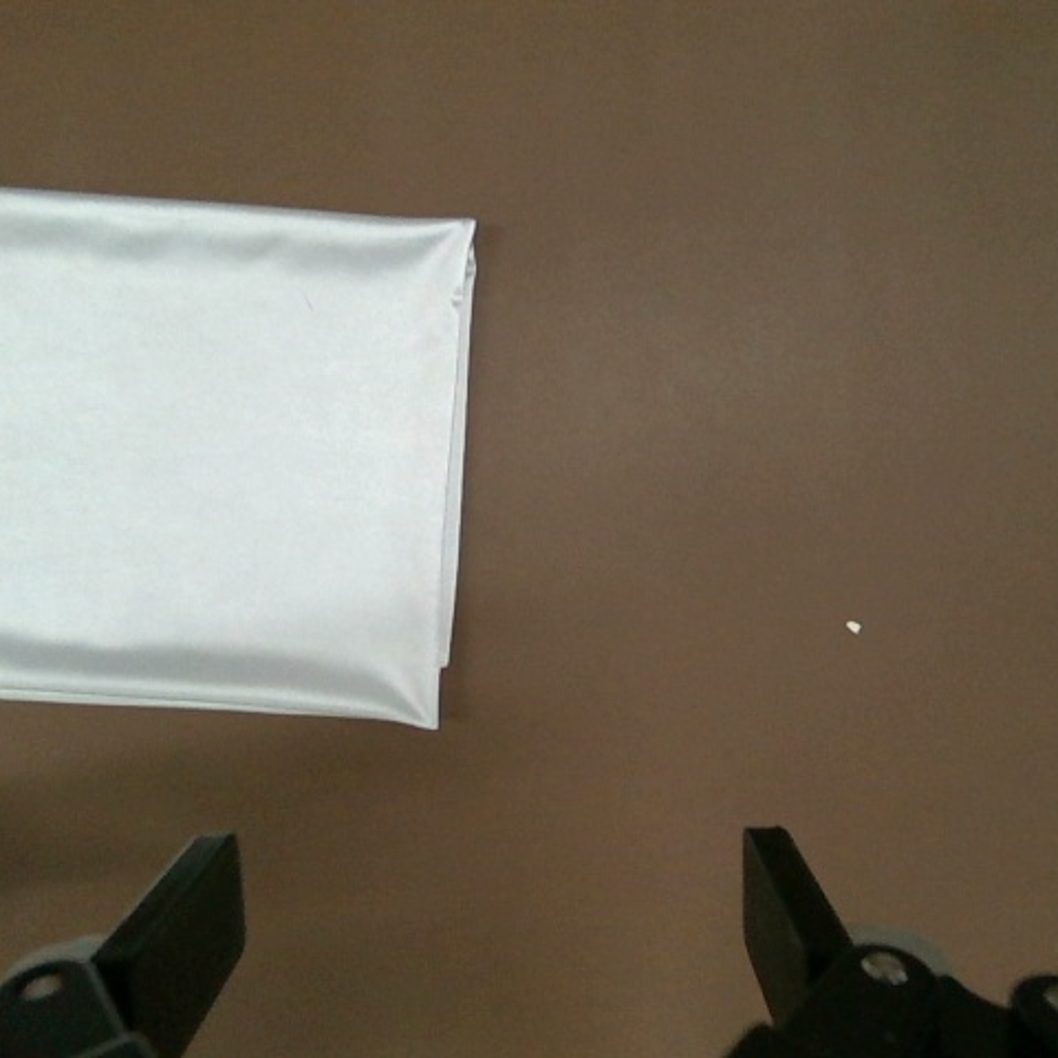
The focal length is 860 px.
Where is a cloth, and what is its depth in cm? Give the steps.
Location: (153, 435)
Edge pixels: (128, 705), (160, 201)
Span in pixels = √((160 - 128)² + (705 - 201)²) = 505 px
Physical span ≈ 34.8 cm
Distance = focal length × physical span / span in pixels = 860 × 34.8 / 505 = 59.3 cm
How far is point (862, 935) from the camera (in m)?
0.623
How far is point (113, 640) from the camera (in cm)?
59.1
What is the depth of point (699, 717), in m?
0.614
